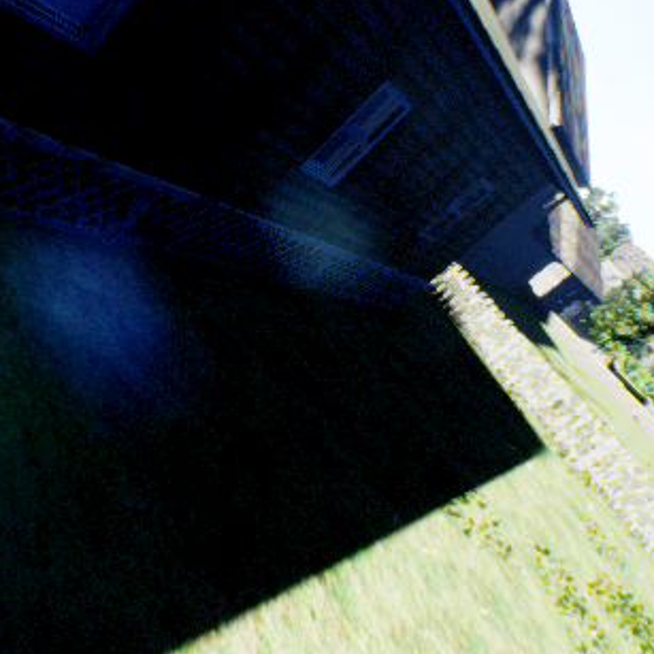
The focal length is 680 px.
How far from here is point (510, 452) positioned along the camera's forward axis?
15943 mm

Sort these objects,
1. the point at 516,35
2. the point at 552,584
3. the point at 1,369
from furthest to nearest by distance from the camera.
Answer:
the point at 516,35, the point at 552,584, the point at 1,369

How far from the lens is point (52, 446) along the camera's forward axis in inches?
198

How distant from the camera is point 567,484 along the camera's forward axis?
1812cm

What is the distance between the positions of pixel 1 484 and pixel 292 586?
2920 mm

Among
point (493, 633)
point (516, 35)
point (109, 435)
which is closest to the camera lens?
point (109, 435)

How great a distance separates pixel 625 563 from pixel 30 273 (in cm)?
1517

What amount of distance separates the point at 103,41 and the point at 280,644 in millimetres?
5185

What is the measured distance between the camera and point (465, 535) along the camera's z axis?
34.3 feet

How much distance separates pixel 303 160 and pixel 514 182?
692 centimetres

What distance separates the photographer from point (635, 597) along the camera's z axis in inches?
609

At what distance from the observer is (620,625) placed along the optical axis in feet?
43.0

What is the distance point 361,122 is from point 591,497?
11231 millimetres

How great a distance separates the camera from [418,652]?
729 centimetres

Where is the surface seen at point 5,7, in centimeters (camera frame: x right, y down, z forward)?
(-242, -241, 463)

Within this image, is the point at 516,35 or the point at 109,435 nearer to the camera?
the point at 109,435

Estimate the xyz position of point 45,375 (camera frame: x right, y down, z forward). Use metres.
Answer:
(-2.36, 0.40, 5.46)

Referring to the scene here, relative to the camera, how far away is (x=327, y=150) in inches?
700

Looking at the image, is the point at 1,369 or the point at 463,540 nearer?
the point at 1,369

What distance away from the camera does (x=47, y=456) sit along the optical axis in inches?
194

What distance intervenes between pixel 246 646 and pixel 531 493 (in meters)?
10.7

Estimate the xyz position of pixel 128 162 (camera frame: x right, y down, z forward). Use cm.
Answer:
(-212, -176, 689)

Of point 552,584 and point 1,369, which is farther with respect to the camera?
point 552,584
